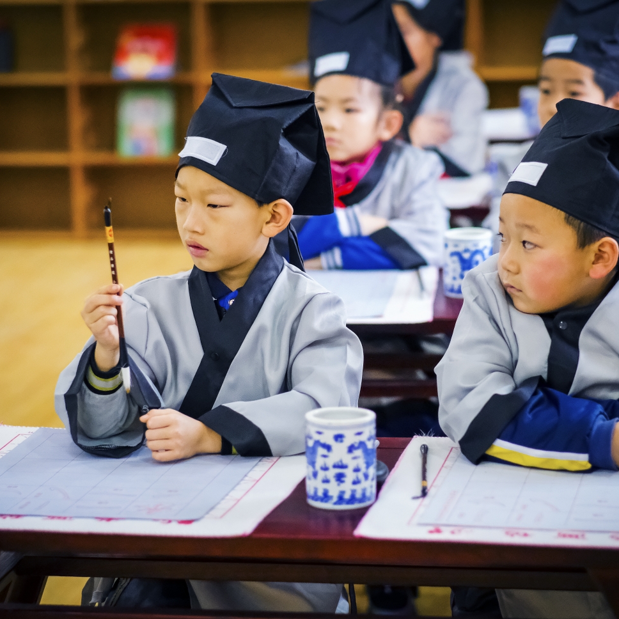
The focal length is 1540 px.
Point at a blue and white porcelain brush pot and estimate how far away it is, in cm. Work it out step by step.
Location: (341, 458)
Opposite edges: (340, 509), (341, 407)
Size in pixels = √((341 - 340)² + (509 - 407)²) = 102 px
True size ≈ 11.4 cm
Depth = focal length × true size / size in pixels = 1540 × 11.4 / 102 = 172.1 cm
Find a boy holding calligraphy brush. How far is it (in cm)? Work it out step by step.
Location: (224, 321)
Opposite edges: (180, 605), (260, 85)
Size in pixels = √((260 - 180)² + (605 - 85)²) = 526 px
True size ≈ 69.2 cm
Depth = focal length × true size / size in pixels = 1540 × 69.2 / 526 = 202.6 cm
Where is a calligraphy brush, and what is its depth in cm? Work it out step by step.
Location: (118, 308)
Opposite edges: (107, 201), (127, 392)
Size in pixels = √((127 - 107)² + (392 - 201)²) = 192 px
True size ≈ 24.2 cm
Depth = focal length × true size / size in pixels = 1540 × 24.2 / 192 = 194.1 cm
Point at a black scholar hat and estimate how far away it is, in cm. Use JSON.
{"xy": [599, 171], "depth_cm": 189.0}
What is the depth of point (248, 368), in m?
2.03
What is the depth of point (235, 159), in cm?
200.0
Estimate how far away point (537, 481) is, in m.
1.78
